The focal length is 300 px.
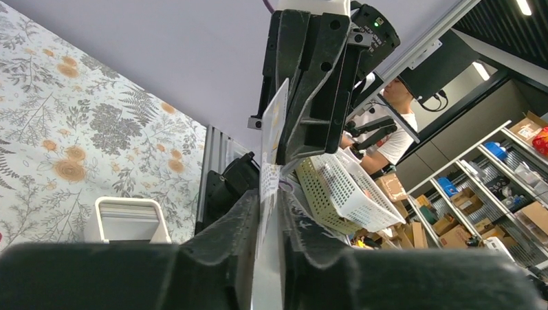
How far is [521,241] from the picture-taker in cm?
306.4

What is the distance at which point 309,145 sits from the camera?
23.1 cm

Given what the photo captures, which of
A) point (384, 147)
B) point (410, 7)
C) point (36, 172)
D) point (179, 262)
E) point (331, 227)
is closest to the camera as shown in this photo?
point (179, 262)

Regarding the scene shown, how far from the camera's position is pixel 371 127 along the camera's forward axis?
1.582 meters

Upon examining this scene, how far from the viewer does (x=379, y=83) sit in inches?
21.95

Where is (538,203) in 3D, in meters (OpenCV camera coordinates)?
(2.672, 0.487, 2.954)

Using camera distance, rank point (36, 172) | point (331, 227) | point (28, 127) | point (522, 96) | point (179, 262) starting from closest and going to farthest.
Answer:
1. point (179, 262)
2. point (36, 172)
3. point (28, 127)
4. point (331, 227)
5. point (522, 96)

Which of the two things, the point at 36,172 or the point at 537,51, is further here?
the point at 537,51

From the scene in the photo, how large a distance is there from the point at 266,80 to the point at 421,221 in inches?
166.06

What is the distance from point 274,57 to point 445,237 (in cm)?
400.4

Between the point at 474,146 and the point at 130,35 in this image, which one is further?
the point at 474,146

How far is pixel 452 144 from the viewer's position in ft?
14.127

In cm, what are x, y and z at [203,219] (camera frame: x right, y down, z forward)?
(-14.6, 13.3, 60.6)

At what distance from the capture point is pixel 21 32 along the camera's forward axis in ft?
2.007

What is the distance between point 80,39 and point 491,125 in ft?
15.520

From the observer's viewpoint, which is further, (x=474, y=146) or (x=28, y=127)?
(x=474, y=146)

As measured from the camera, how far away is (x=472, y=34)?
13.334 feet

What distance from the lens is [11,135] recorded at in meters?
0.446

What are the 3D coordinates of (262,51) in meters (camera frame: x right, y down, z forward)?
(-0.030, -0.278, 0.797)

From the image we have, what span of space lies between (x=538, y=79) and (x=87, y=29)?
4274 mm

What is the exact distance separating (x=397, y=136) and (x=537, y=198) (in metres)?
2.693

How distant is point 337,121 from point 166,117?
2.080ft

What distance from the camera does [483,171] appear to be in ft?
12.205
